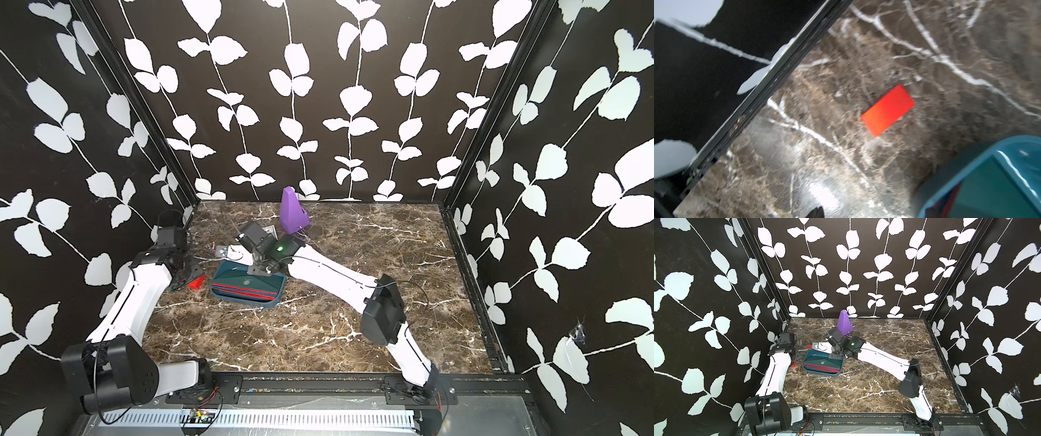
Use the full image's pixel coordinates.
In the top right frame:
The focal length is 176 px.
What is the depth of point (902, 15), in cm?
23.2
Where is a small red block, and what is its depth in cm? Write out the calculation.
Pixel: (887, 110)
Endpoints: (867, 127), (908, 93)
Apparent span = √((908 − 867)² + (127 − 93)²) = 53 px
True span ≈ 5.9 cm
Distance from the camera = focal length × true span ÷ apparent span = 176 × 5.9 ÷ 53 = 19.6 cm
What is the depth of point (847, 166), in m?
0.228
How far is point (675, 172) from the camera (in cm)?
27.1
